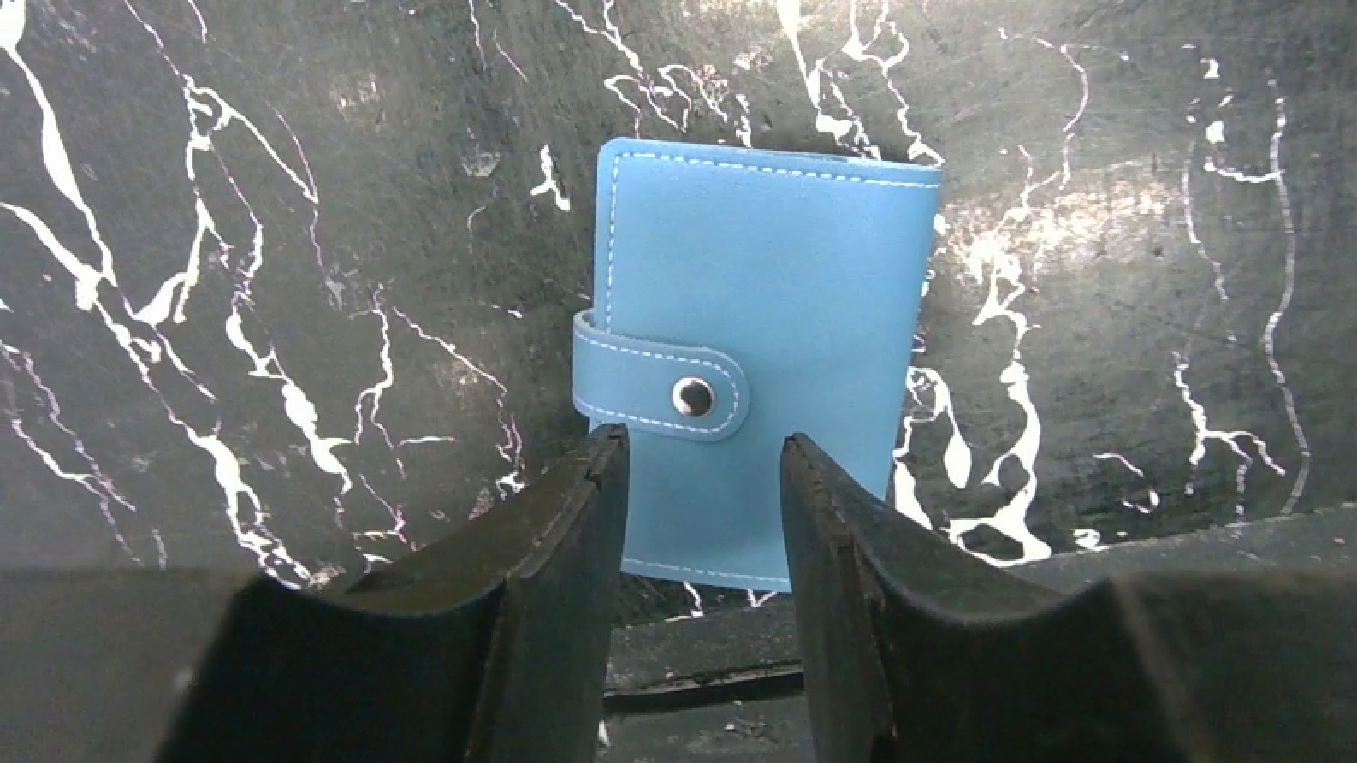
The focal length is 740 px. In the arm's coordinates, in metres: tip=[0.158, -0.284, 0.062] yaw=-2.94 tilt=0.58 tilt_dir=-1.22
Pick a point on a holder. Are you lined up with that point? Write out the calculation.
Holder: pixel (770, 284)
Where the gripper would land: (709, 414)
Error right in the image ~ 0.013 m
Error up in the image ~ 0.030 m
Image right, in the arm's axes = (cos(yaw), sin(yaw)) = (cos(-2.94), sin(-2.94)) = (-0.980, -0.200)
Image up, in the arm's axes = (-sin(yaw), cos(yaw)) = (0.200, -0.980)
Move = error right * image right + error up * image up = 0.013 * (-0.980, -0.200) + 0.030 * (0.200, -0.980) = (-0.007, -0.032) m
Target = tip + move = (0.158, -0.284) + (-0.007, -0.032) = (0.151, -0.316) m
Length of the move = sqrt((-0.007)**2 + (-0.032)**2) = 0.033 m
Lined up (within 0.02 m)? 0.033 >= 0.02, so no
